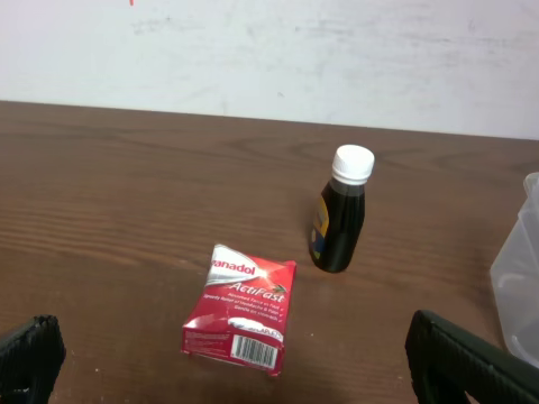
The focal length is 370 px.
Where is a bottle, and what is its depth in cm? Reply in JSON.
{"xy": [341, 213], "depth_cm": 28.9}
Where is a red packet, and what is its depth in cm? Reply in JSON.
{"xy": [240, 309], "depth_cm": 24.9}
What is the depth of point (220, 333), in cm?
24.5
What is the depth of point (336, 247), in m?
0.312
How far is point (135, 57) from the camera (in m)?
0.544
